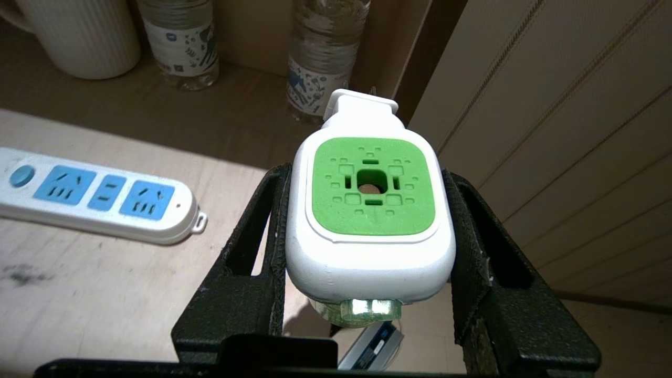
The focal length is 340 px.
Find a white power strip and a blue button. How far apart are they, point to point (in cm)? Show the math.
White power strip: at (59, 192), depth ≈ 28.2 cm
Blue button: at (22, 176), depth ≈ 28.2 cm
Gap in the image plane ≈ 3.4 cm
Depth gap = 28.2 - 28.2 = 0.0 cm
Distance = sqrt(gap in the image plane^2 + depth gap^2) = sqrt(3.4^2 + 0.0^2) = 3.4 cm
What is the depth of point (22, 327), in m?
0.252
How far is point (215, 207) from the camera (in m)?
0.334
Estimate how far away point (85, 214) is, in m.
0.277
